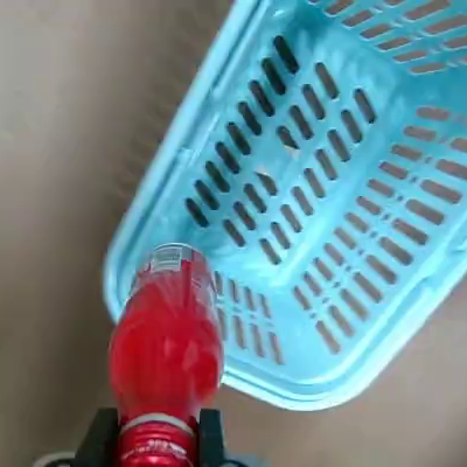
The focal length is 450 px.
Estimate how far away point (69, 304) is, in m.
0.533
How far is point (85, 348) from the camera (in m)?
0.559
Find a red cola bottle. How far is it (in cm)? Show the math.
Pixel: (165, 347)
Edges: (112, 386), (218, 386)
Span in the image = 218 - 112 = 106 px
True span ~ 3.9 cm
Distance from the camera = focal length * true span / span in the image = 450 * 3.9 / 106 = 16.6 cm
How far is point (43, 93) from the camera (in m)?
0.439
